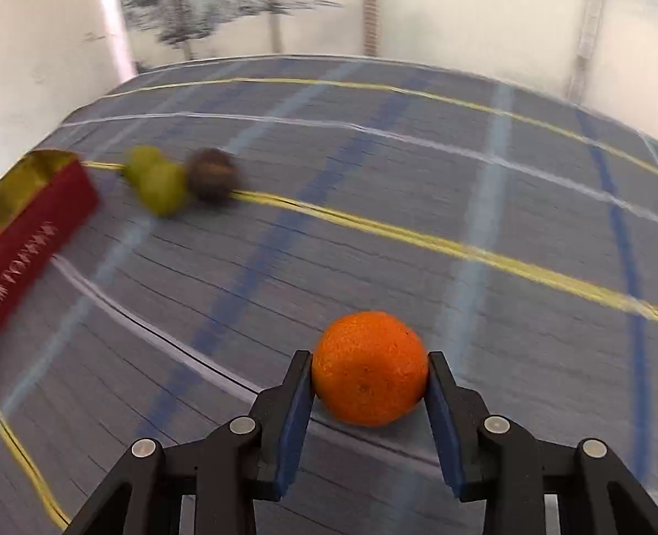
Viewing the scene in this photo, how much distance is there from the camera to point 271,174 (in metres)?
0.23

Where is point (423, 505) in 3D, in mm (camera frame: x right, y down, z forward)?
(31, 84, 95)

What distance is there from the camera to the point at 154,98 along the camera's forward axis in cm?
42.2

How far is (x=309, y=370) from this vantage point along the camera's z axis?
108mm

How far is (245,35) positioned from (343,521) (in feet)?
4.47

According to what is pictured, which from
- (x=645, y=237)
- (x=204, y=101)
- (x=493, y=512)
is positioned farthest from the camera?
(x=204, y=101)

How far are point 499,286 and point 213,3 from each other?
1403 mm

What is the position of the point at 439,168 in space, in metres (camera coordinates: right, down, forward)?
(0.076, -0.070, 0.222)

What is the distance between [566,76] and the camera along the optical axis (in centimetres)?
51.4

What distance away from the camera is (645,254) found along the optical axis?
0.507 ft

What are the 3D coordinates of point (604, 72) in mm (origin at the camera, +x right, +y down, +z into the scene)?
(556, -419, 443)

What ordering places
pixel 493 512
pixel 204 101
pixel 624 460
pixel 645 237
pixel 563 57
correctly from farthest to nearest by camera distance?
pixel 563 57 → pixel 204 101 → pixel 645 237 → pixel 624 460 → pixel 493 512

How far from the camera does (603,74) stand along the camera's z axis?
17.67 inches

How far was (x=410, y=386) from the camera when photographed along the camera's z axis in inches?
3.82

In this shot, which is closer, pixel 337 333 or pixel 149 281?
pixel 337 333

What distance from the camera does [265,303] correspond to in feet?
0.53

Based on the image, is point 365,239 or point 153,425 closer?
point 153,425

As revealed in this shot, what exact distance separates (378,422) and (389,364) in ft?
0.07

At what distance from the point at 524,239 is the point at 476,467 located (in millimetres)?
150

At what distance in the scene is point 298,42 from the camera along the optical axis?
0.91 metres

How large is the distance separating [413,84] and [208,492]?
15.85 inches

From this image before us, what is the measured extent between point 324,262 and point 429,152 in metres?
0.13

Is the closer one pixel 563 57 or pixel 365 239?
pixel 365 239
